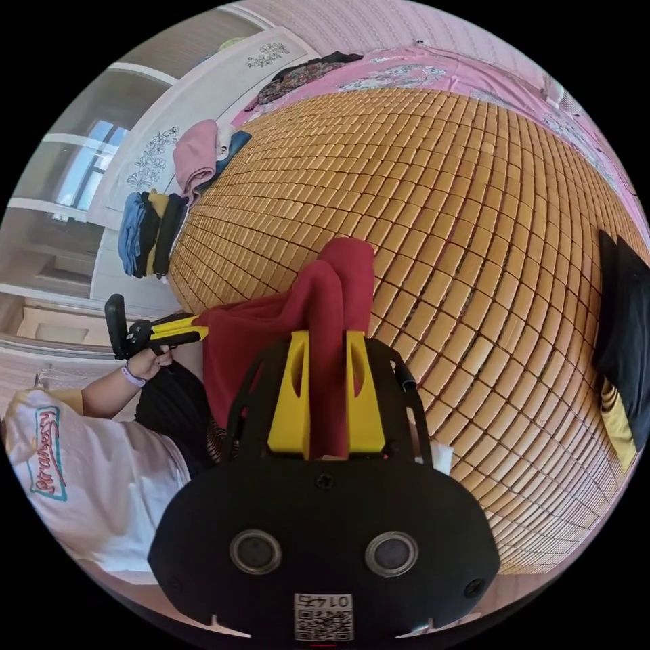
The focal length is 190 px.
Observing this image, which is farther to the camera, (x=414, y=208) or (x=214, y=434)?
(x=214, y=434)

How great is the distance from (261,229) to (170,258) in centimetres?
59.2

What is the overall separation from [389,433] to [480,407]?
16.4 centimetres

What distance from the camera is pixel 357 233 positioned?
0.755ft

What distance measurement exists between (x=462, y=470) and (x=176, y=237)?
1.022m

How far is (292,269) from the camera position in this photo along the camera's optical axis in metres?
0.269

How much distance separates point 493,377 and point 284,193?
42.5cm

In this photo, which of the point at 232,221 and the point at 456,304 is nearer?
the point at 456,304

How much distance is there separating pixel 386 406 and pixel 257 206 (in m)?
0.426

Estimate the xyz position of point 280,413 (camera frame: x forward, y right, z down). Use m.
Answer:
(0.069, -0.018, 0.032)

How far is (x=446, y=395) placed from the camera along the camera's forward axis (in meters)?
0.165

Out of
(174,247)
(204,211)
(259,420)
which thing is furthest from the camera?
(174,247)

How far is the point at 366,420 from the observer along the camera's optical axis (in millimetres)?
66

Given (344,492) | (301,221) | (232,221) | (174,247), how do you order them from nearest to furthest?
(344,492)
(301,221)
(232,221)
(174,247)

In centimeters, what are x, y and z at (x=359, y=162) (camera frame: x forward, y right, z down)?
(23.7, 5.6, -28.0)

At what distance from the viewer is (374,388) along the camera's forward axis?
0.078 m

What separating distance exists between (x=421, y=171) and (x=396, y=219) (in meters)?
0.096

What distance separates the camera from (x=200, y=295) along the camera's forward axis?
15.53 inches

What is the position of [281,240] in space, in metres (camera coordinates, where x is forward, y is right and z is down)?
(0.287, -0.074, -0.150)

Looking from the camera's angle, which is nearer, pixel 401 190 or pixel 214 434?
pixel 401 190

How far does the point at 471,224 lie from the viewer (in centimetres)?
16.0

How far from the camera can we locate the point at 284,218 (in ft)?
0.965

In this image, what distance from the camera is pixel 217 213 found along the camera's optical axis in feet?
1.344
